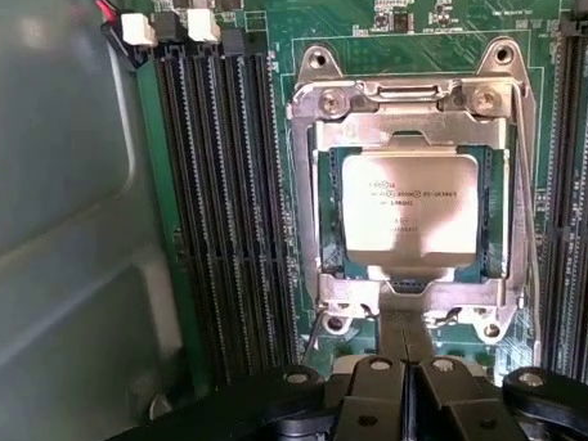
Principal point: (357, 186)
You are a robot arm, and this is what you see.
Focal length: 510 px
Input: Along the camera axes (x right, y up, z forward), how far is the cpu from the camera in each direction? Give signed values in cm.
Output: (1.7, -0.7, 16.0)
